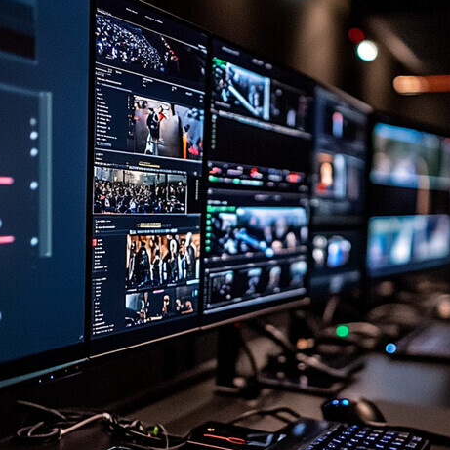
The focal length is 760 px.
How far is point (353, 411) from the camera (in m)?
1.283
